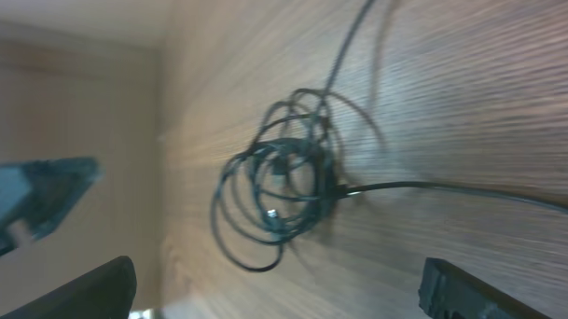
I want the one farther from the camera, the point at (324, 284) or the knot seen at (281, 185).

the knot seen at (281, 185)

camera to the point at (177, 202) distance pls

27.5 in

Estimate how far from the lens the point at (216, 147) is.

18.7 in

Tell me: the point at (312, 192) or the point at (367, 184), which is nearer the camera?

the point at (367, 184)

